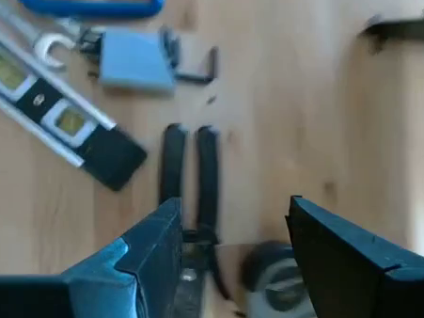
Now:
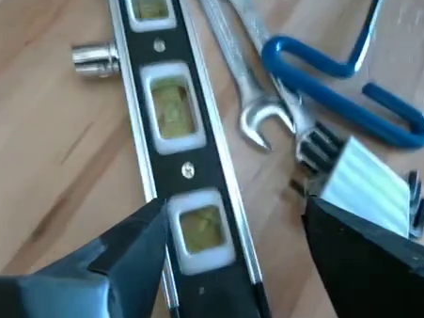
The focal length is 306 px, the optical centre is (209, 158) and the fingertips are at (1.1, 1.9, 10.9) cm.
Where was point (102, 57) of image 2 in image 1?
out of view
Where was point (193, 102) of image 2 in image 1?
[11, 59]
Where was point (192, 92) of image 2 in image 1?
[6, 54]
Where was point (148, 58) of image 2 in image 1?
out of view
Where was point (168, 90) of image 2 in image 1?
out of view
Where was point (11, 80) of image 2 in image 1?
out of view
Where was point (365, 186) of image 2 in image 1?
[128, 53]
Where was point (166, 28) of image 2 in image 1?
out of view
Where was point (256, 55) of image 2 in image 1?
[20, 6]
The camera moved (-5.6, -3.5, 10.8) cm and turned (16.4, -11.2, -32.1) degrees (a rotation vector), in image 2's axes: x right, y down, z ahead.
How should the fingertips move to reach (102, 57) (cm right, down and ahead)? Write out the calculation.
Same point in image 1: out of view, so can't triangulate
Depth by eye ≈ 14.8 cm
Right of the camera = (x − centre x) × depth / focal length = (102 − 209) × 14.8 / 306 = -5.2 cm
Down from the camera = (y − centre y) × depth / focal length = (57 − 158) × 14.8 / 306 = -4.9 cm
From the fingertips = (right, down, depth) − fingertips = (-5.2, -4.9, 14.8) − (1.1, 1.9, 10.9) = (-6.3, -6.8, 3.9) cm
Between the fingers? no
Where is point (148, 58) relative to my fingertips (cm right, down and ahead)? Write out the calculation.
Same point in image 1: out of view, so can't triangulate
Depth by eye ≈ 14.6 cm
Right of the camera = (x − centre x) × depth / focal length = (148 − 209) × 14.6 / 306 = -2.9 cm
Down from the camera = (y − centre y) × depth / focal length = (58 − 158) × 14.6 / 306 = -4.8 cm
From the fingertips = (right, down, depth) − fingertips = (-2.9, -4.8, 14.6) − (1.1, 1.9, 10.9) = (-4.0, -6.7, 3.7) cm
Between the fingers? no
